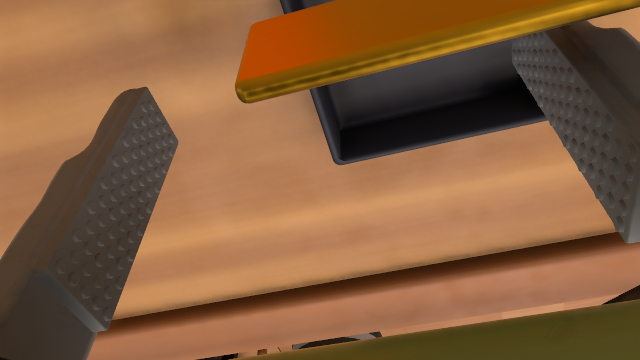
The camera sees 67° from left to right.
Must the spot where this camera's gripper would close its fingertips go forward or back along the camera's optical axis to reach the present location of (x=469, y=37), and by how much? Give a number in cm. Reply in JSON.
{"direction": "back", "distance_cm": 6.4}

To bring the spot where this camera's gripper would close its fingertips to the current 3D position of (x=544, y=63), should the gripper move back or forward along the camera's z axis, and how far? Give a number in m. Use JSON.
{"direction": "back", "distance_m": 0.031}

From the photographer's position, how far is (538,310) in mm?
1807

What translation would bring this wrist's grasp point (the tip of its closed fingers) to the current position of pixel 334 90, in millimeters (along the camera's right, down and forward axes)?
(4, -2, 35)

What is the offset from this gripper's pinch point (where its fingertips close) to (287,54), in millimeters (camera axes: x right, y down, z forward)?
(-8, 8, -55)

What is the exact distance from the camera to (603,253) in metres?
0.227

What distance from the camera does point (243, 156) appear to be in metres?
0.201

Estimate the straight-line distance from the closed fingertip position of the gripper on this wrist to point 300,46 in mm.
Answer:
54

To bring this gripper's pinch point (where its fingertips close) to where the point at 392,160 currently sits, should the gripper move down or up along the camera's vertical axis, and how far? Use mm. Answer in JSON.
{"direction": "down", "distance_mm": 23}

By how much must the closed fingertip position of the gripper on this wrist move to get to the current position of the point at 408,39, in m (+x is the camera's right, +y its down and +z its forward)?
(0.013, 0.008, -0.062)

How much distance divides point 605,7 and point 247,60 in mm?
60

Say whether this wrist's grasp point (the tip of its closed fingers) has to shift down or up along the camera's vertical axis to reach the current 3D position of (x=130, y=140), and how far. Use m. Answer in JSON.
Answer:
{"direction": "down", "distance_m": 0.020}

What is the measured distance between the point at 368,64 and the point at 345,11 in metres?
0.019

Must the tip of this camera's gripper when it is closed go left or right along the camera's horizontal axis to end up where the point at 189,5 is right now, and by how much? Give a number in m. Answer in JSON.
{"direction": "left", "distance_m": 0.045}

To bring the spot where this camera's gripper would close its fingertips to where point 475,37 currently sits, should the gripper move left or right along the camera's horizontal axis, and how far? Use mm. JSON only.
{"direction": "right", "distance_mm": 23}

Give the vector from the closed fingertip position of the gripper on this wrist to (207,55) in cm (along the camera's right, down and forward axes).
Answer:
(-4.1, -1.3, 2.9)

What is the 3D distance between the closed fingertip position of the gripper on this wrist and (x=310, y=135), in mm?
53

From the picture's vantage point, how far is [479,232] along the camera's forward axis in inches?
9.09

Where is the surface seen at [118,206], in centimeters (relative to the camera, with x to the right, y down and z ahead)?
(-4.9, 0.6, 11.9)

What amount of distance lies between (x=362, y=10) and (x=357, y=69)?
0.058 ft
